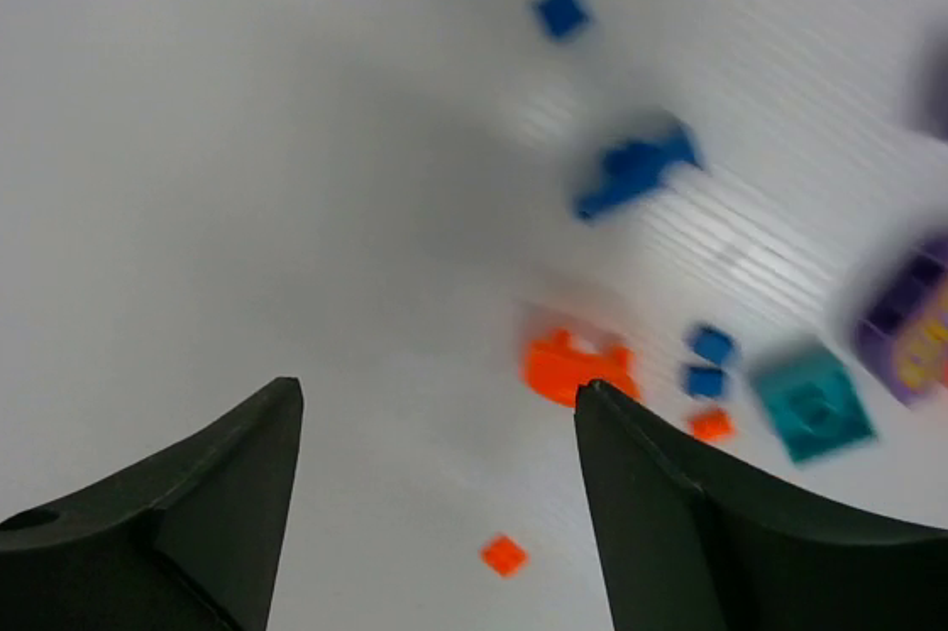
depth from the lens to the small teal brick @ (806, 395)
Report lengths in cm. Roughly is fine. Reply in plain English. The depth of the small teal brick @ (806, 395) is 25 centimetres.
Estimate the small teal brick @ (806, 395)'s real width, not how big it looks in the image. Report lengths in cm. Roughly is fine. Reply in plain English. The estimated width of the small teal brick @ (806, 395) is 3 centimetres.
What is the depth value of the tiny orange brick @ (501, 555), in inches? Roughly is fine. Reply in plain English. The tiny orange brick @ (501, 555) sits 12 inches from the camera.
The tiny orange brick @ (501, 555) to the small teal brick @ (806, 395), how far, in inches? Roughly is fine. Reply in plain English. The straight-line distance between the tiny orange brick @ (501, 555) and the small teal brick @ (806, 395) is 6 inches.
